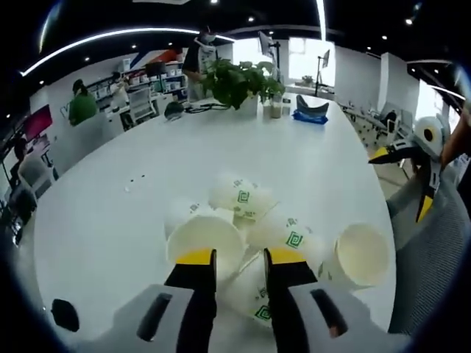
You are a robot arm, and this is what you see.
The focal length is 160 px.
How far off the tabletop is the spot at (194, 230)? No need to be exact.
around 10 cm
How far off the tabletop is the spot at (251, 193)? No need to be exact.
around 6 cm
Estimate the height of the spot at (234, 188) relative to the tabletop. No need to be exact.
around 6 cm
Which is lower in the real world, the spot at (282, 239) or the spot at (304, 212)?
the spot at (304, 212)
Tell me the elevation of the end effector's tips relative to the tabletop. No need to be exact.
around 10 cm
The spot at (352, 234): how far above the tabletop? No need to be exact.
around 8 cm
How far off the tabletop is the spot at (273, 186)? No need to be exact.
around 0 cm
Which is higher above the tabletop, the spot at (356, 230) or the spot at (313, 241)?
the spot at (356, 230)
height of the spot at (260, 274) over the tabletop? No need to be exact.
around 7 cm
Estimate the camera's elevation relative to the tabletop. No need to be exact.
around 21 cm
